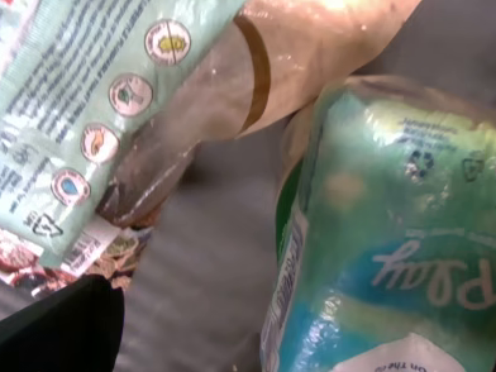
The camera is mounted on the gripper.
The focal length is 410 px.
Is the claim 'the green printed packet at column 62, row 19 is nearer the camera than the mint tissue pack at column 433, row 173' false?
yes
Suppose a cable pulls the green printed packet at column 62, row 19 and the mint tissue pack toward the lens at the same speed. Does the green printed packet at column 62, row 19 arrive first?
no
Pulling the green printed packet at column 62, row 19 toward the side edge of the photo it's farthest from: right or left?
right
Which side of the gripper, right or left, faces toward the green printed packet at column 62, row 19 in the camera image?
left
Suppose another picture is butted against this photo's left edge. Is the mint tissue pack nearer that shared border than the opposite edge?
no
